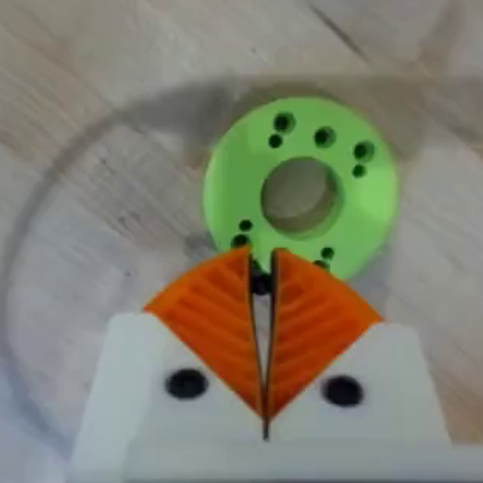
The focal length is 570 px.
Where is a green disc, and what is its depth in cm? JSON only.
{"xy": [299, 128], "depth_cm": 24.8}
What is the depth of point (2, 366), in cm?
28.3
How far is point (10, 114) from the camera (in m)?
0.257
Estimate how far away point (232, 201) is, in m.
0.254
